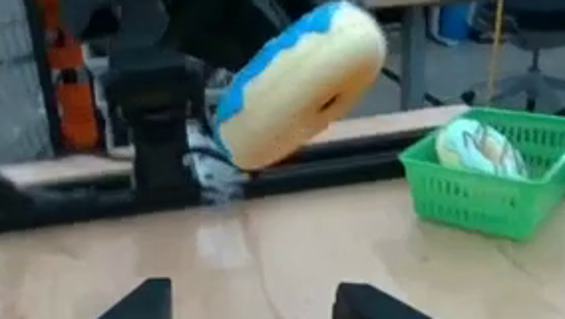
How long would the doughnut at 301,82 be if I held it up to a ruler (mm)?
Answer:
77 millimeters.
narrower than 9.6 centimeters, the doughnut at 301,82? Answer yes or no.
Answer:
Yes.
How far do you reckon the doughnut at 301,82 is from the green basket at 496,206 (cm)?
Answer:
31.0 centimeters.
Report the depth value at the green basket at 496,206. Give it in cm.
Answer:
48.5 centimeters.
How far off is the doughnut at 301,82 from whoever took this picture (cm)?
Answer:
24.6 centimeters.
